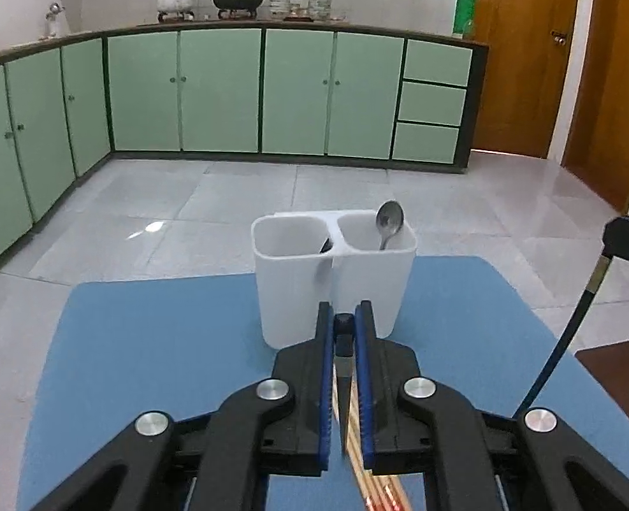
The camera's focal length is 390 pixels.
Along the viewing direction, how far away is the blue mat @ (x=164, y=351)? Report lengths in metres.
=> 0.379 m.
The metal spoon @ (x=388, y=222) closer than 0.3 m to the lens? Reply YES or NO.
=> NO.
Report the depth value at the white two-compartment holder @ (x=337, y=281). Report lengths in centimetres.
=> 35.4 cm.
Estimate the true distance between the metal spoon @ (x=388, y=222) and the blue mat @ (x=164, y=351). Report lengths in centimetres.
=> 26.7 cm.
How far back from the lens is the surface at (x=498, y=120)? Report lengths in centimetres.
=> 244.5 cm.
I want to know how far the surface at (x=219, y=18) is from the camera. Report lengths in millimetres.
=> 1926 mm.
